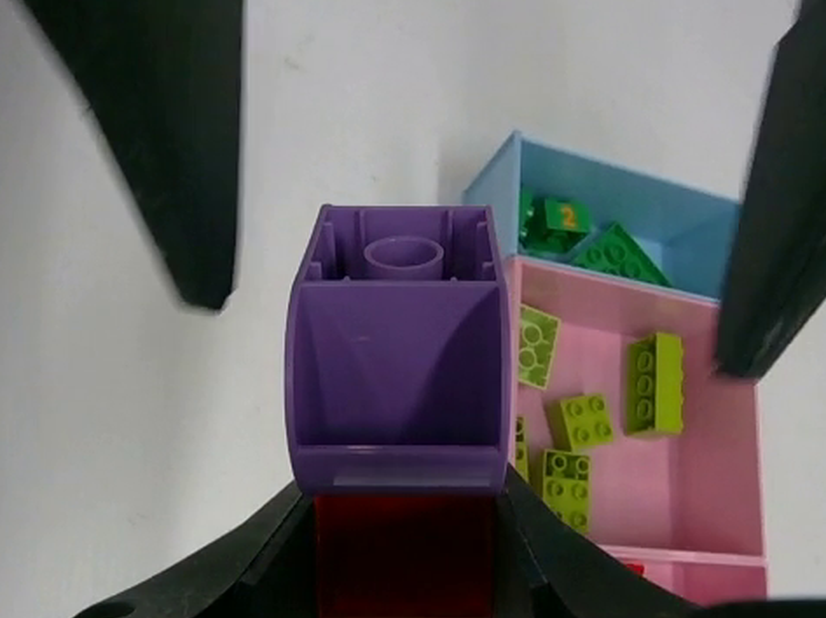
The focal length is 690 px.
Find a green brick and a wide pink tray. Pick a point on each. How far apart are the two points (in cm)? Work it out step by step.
Green brick: at (653, 360), depth ≈ 43.9 cm
Wide pink tray: at (673, 500), depth ≈ 45.0 cm
Offset in the image plane ≈ 9.2 cm
Depth offset = 45.0 - 43.9 = 1.1 cm
Distance = sqrt(offset in the image plane^2 + depth offset^2) = sqrt(9.2^2 + 1.1^2) = 9.3 cm
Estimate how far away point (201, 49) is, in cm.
10.7
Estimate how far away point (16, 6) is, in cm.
36.8
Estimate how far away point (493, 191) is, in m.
0.395
